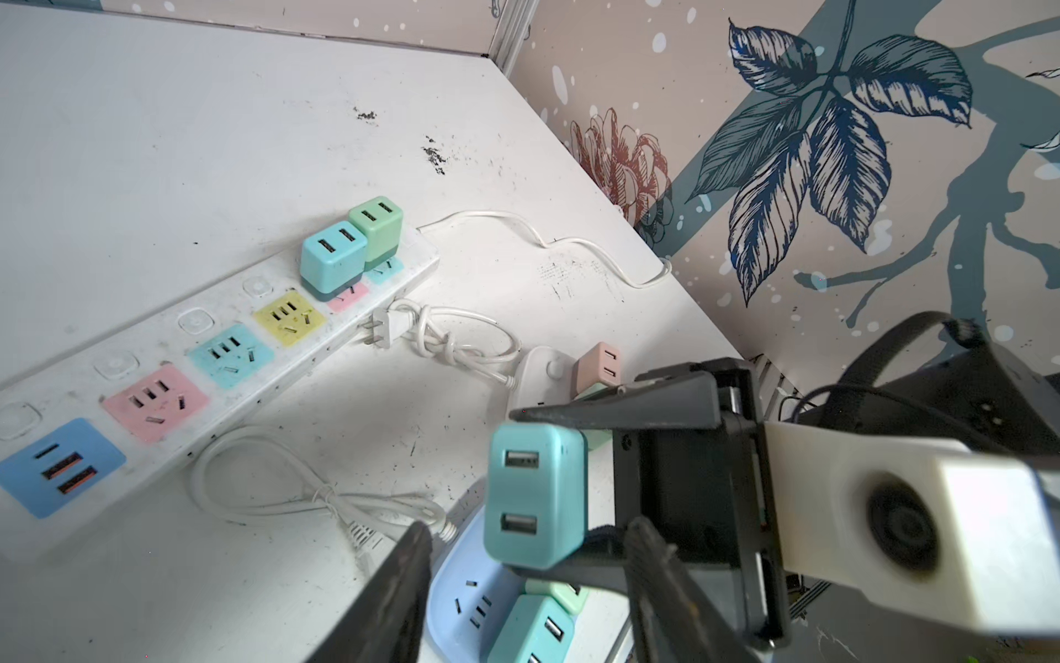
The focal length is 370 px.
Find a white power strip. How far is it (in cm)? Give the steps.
Position in the image: (182, 374)
Edge pixels: (163, 311), (233, 425)
Size in the image = sqrt((233 - 163)^2 + (425 - 311)^2) = 134 px
Real size: about 8.2 cm
Depth = focal length * real size / size in the image = 370 * 8.2 / 134 = 22.6 cm
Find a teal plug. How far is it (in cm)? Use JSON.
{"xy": [535, 479], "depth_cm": 11.8}
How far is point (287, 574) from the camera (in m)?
0.22
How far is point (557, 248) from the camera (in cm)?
51.3
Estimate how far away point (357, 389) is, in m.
0.30
